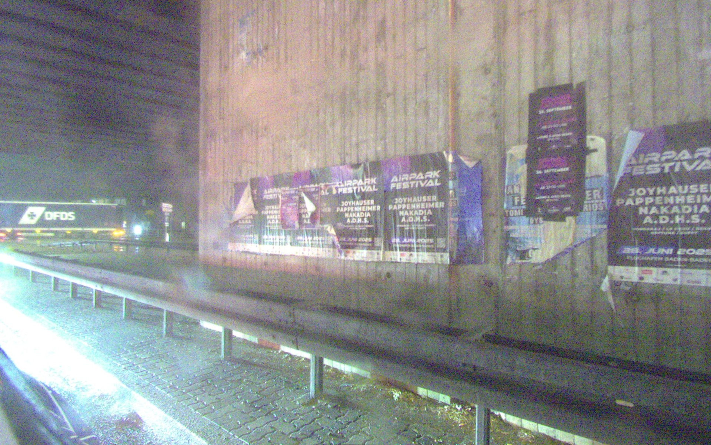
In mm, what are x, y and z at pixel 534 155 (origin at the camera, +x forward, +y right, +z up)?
(2387, 1191, 411)

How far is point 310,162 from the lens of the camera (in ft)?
12.1

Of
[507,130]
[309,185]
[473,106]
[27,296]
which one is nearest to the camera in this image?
[507,130]

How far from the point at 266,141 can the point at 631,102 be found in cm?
327

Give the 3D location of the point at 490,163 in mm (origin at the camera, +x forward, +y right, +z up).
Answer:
(2617, 997, 395)

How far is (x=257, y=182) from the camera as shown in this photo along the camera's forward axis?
4.28 m

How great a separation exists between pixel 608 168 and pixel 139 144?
17.6m

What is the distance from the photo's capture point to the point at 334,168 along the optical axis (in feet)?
11.3

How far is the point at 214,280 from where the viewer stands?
956cm

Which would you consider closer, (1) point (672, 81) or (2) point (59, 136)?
(1) point (672, 81)

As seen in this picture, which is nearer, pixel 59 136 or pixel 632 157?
pixel 632 157

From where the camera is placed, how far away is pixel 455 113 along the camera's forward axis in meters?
2.73

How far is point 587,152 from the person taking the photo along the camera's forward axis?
221 cm

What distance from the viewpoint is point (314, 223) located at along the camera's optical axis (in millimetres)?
3601

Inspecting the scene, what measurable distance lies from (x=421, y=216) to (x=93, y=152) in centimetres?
1940

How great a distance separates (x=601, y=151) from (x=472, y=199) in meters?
0.84

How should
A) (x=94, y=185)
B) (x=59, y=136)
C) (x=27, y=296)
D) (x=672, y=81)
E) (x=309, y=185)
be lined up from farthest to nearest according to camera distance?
(x=94, y=185) > (x=59, y=136) > (x=27, y=296) > (x=309, y=185) > (x=672, y=81)

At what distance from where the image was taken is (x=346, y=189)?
3389mm

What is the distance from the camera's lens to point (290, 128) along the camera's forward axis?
387cm

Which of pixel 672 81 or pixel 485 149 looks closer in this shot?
pixel 672 81

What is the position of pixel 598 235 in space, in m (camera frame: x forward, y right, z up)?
(2.17, 1.46, -0.08)

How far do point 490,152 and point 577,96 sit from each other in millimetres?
599

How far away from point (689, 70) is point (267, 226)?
353 centimetres
